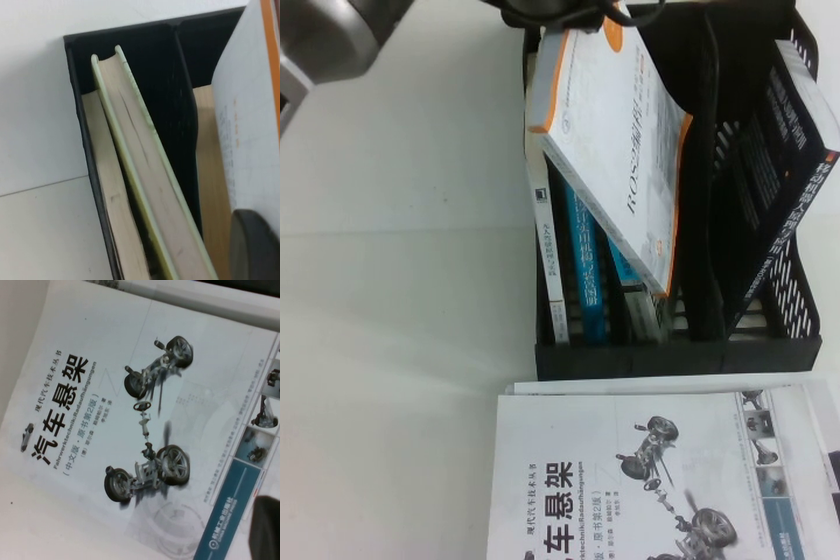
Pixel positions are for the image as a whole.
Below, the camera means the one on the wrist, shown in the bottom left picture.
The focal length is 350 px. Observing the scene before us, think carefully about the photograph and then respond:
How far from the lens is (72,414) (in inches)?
12.65

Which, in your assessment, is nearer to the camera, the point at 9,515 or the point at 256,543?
the point at 256,543

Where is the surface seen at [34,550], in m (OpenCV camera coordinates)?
(-0.119, 0.148, 0.399)

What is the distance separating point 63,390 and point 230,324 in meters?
0.155

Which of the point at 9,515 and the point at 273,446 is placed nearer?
the point at 273,446

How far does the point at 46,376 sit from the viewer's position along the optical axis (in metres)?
0.335

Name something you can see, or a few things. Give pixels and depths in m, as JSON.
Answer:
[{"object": "car chassis", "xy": [143, 424], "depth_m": 0.297}]

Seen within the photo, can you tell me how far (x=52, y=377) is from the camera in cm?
33.2

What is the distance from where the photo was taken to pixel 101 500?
0.307 metres

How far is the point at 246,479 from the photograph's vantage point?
266 millimetres

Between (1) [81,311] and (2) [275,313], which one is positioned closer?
(2) [275,313]

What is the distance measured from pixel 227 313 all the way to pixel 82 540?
26.8 centimetres

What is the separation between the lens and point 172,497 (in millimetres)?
285

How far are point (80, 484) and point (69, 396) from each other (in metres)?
0.081

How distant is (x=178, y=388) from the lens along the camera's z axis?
0.289m

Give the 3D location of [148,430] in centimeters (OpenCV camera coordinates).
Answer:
(0.7, 0.9, 29.5)

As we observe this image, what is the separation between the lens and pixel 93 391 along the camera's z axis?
316 millimetres

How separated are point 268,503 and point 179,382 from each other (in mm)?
190
